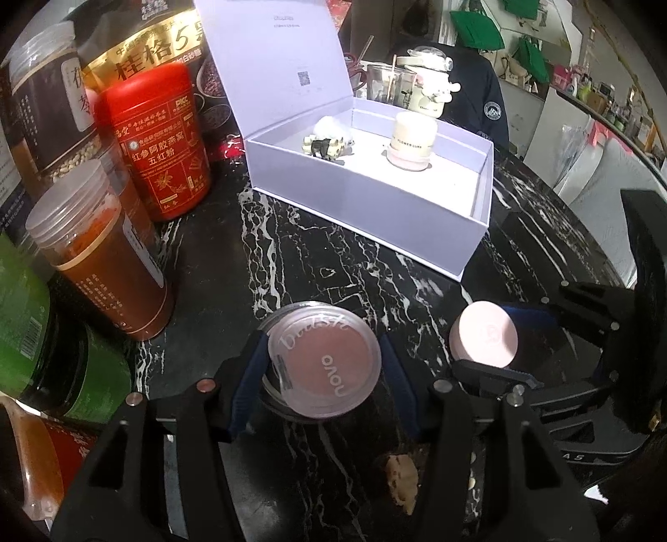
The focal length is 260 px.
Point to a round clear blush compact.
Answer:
[324,365]

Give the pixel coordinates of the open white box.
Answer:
(417, 217)

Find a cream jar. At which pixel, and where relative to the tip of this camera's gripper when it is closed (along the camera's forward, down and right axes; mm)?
(411, 142), offset (128, -178, 100)

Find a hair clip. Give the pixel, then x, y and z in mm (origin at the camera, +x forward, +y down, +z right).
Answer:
[323,146], at (234, -119, -1)

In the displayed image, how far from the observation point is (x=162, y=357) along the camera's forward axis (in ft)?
0.475

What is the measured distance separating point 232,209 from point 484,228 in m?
0.224

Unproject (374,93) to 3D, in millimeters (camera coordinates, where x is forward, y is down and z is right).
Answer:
(354, -293, 85)

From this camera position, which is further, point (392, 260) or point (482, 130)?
point (482, 130)

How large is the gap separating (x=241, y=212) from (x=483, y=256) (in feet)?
0.782

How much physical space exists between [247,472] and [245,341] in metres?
0.086

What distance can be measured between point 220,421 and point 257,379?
3.0 centimetres

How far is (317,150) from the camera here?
0.236 m

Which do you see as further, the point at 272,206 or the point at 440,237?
the point at 272,206

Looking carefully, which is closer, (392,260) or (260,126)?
(392,260)

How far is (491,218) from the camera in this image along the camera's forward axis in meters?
0.248

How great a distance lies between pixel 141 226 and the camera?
175 millimetres

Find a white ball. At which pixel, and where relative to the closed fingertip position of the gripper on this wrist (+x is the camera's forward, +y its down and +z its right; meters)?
(332,125), offset (0.141, -0.202, 0.009)

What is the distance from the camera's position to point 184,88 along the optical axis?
159 mm

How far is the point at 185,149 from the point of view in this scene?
0.194 meters

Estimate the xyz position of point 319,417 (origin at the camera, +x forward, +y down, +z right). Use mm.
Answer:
(94, 63, -2)

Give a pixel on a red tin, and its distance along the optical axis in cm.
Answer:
[156, 142], 16.5 cm

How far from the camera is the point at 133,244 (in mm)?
121

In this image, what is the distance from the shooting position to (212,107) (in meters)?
0.243
